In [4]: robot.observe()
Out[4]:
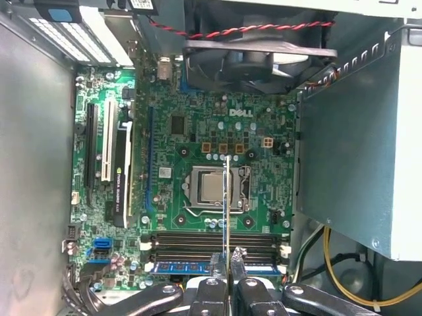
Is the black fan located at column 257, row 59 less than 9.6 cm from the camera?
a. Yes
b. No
b.
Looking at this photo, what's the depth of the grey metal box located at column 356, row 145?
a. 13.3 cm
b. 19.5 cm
b.
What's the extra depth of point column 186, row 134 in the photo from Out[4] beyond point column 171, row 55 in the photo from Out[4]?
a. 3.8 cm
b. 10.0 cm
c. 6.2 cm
a.
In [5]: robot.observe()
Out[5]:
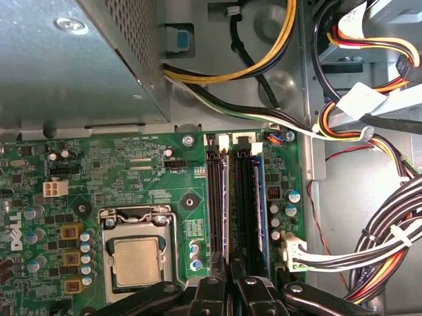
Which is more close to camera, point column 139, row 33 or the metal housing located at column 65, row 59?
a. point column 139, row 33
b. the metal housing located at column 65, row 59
b.
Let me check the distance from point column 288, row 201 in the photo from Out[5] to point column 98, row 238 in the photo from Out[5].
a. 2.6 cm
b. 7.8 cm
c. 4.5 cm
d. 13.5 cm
d.
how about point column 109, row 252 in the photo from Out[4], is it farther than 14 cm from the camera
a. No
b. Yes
b.
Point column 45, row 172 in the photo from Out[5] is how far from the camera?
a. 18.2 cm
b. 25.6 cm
a.
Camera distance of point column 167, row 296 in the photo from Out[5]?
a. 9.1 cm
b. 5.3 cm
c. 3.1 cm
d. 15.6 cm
a.
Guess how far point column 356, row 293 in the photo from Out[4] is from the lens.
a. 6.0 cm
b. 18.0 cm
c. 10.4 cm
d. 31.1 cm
d.
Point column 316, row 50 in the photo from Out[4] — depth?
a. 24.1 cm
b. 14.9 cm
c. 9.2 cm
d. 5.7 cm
b.
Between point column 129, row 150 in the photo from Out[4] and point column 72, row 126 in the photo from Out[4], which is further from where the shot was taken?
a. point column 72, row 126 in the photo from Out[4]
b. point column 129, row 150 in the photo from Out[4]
a.
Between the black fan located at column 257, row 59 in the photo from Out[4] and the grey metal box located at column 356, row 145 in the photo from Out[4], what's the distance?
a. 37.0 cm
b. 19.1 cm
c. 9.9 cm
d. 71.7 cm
c.
